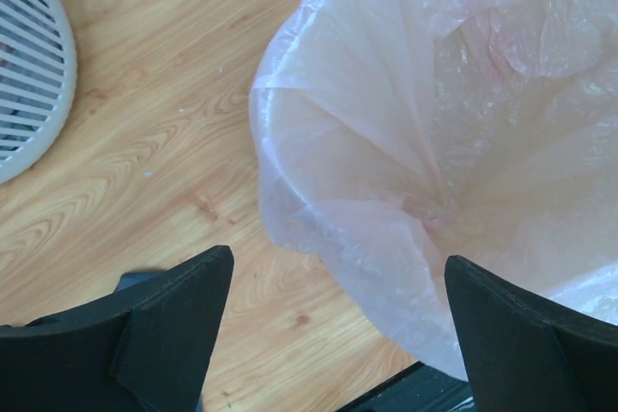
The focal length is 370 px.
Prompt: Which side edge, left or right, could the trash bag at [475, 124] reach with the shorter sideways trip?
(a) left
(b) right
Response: (b)

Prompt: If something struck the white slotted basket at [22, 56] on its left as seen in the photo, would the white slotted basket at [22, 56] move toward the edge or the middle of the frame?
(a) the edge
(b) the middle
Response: (b)

